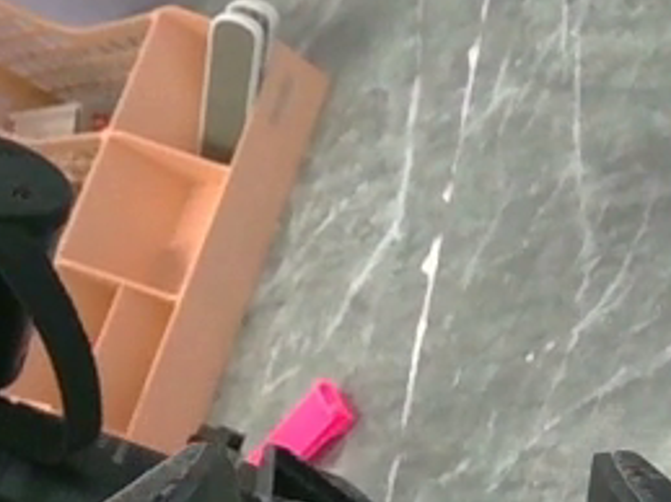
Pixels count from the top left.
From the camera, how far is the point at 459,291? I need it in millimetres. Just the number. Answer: 531
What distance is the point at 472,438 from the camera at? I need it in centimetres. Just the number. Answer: 48.6
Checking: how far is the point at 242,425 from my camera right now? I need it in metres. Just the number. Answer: 0.609
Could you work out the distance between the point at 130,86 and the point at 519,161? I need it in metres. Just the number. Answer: 0.250
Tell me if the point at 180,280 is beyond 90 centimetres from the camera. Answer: No.
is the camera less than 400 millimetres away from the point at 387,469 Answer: No.
